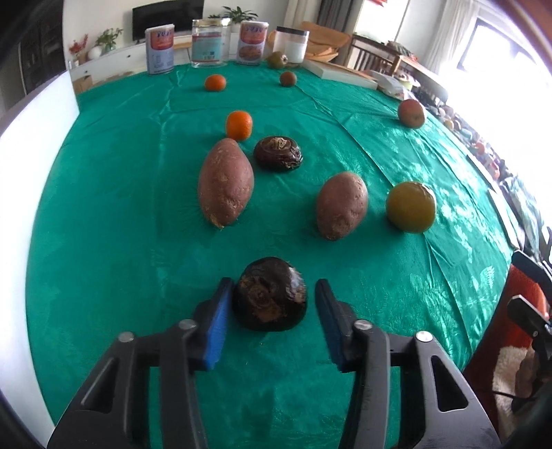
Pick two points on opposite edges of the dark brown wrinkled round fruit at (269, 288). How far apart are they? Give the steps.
True span ≈ 4.1 cm
Edges: (269, 256), (269, 332)
Apparent span = 332 - 256 = 76 px
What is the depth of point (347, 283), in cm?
14.1
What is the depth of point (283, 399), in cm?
9.3
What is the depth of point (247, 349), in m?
0.108
